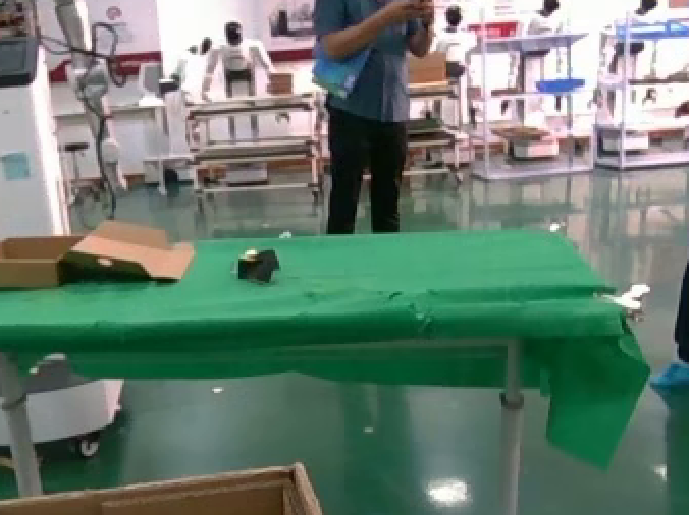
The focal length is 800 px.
* **viewer distance to point column 447, row 338 (cm):** 114
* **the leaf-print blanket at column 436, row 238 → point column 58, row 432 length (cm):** not found
* **green-draped table in view:** yes
* **far object point column 575, row 265 vs point column 141, row 461:** point column 141, row 461
